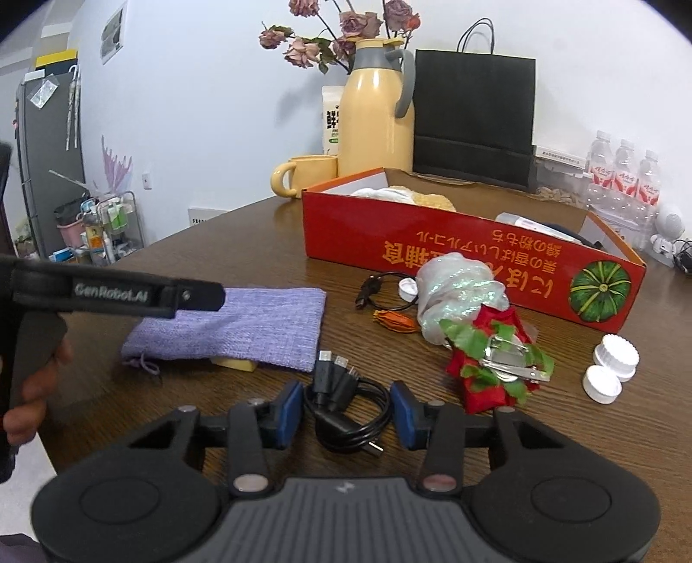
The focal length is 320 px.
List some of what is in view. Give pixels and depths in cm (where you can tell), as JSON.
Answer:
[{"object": "red cardboard box", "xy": [433, 243], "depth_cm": 26.1}, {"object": "red rose ornament", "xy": [493, 368], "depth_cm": 15.1}, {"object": "yellow thermos", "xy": [374, 117], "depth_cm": 46.5}, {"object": "orange trinket", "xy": [394, 323], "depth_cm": 22.1}, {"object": "coiled black USB cable", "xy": [346, 416]}, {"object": "shiny plastic bag", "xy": [459, 299], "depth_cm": 18.7}]

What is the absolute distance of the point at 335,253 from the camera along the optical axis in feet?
1.03

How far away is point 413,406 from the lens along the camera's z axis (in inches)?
4.08

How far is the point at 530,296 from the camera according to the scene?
24.3 cm

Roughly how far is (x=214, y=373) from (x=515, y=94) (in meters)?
0.64

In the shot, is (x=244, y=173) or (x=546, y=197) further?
(x=244, y=173)

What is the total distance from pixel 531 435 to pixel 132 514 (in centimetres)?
9.5

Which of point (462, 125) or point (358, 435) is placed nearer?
point (358, 435)

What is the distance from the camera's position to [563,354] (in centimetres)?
20.0

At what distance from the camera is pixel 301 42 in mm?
468

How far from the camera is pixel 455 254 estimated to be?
0.21m

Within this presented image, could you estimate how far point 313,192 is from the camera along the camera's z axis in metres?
0.29

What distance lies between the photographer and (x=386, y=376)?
188 mm

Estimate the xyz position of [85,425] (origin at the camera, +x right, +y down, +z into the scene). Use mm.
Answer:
(-161, 70, 139)

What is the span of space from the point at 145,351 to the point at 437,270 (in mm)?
199

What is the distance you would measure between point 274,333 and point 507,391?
0.14 meters

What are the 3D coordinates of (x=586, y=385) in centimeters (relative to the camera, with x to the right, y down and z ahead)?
(15.7, 4.8, 16.4)

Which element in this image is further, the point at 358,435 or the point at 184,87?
the point at 184,87
